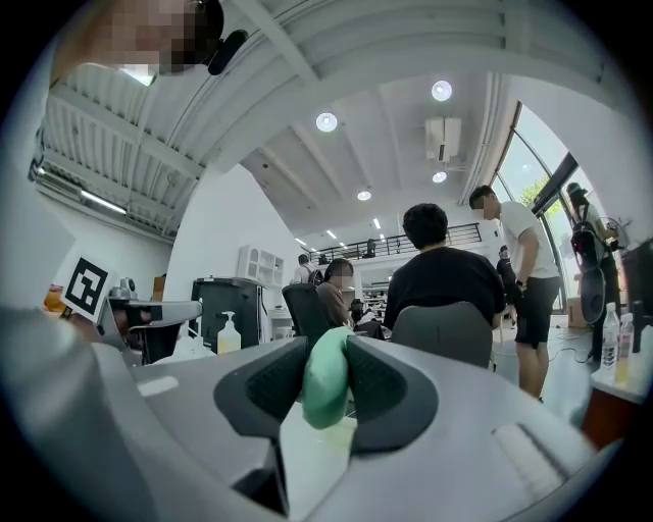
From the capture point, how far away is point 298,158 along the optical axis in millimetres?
4701

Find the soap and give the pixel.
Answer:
(328, 378)

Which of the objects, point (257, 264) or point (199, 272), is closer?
point (199, 272)

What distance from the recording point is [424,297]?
511mm

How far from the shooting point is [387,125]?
11.116 feet

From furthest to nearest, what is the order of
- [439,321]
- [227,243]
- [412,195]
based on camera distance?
[412,195], [227,243], [439,321]

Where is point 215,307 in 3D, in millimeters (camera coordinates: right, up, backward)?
(-950, -399, -1121)

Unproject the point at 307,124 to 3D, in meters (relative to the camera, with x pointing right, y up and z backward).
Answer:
(-0.564, 4.016, -3.639)

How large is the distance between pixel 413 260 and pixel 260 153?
572.4cm

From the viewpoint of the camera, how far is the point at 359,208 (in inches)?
245.88

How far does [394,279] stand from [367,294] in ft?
19.333

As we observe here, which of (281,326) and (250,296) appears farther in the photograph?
(281,326)

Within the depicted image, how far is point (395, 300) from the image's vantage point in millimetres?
634

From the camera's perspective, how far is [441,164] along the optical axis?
393.8cm

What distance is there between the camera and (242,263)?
8.272ft

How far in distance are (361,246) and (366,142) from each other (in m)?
3.998

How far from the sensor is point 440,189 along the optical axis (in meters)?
4.670

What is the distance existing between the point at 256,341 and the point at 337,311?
0.898m
